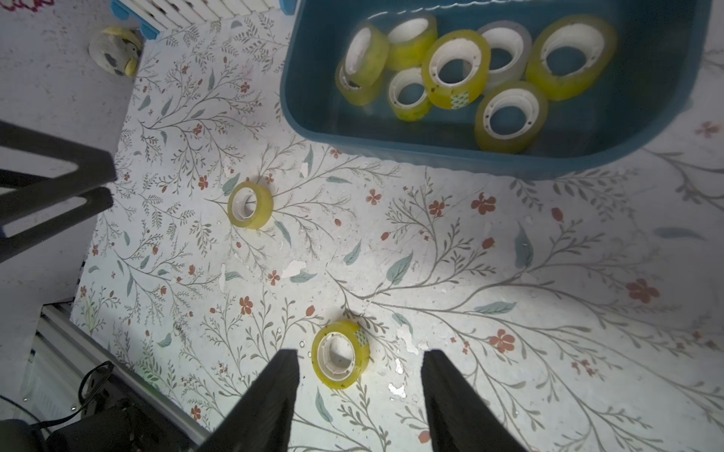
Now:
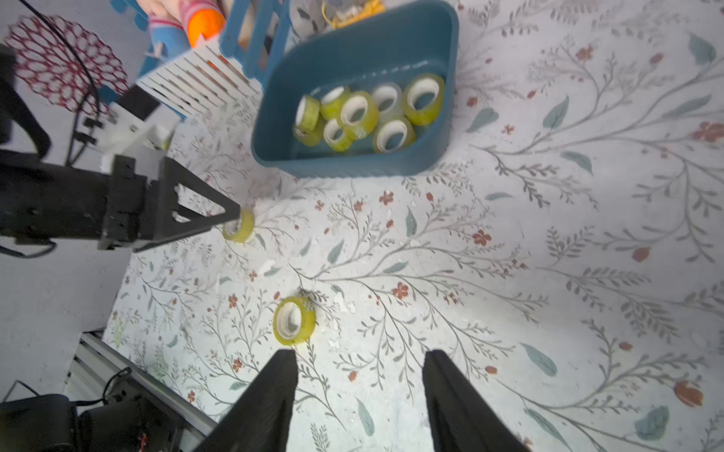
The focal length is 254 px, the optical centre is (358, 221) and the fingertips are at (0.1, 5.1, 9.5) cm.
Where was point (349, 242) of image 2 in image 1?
[421, 258]
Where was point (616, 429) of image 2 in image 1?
out of view
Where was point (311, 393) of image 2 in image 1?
[364, 445]
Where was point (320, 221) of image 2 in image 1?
[375, 220]
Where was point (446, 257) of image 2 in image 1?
[579, 308]
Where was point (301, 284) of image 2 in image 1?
[346, 303]
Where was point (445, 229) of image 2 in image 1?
[581, 267]
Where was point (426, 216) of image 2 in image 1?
[549, 243]
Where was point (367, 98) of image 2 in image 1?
[479, 46]
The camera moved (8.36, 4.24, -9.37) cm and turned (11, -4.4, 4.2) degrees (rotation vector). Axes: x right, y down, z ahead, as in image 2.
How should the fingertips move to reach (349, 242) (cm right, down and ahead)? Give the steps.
Match in image 1: (421, 258)
Lens distortion: small
Without the rotation = (421, 258) rotated by (-11, 4.4, -4.2) degrees = (450, 305)
Disparity in x = 450 - 349 = 101 px
Pixels from centre = 450 - 358 = 92 px
Depth = (focal length * move right - pixels from centre * move ahead) / disparity = (254 * 8.36 - 92 * (-9.37)) / 101 = (2123.44 - (-862.04)) / 101 = 2985.48 / 101 = 29.6 cm
Right of the camera ≈ -1.0 cm
Down from the camera ≈ 2.2 cm
Offset = (right, down, depth) - fingertips = (-1.0, 2.2, 29.6) - (0.1, 5.1, 9.5) = (-1.1, -2.9, 20.1) cm
Would closing now pinch that exact spot? no
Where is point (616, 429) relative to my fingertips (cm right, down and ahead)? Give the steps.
Match in image 1: out of view, so can't triangulate
Estimated depth ≈ 16.4 cm
Right of the camera ≈ 16.7 cm
Down from the camera ≈ 12.6 cm
Offset = (right, down, depth) - fingertips = (16.7, 12.6, 16.4) - (0.1, 5.1, 9.5) = (16.6, 7.5, 6.9) cm
Would closing now pinch that exact spot? no
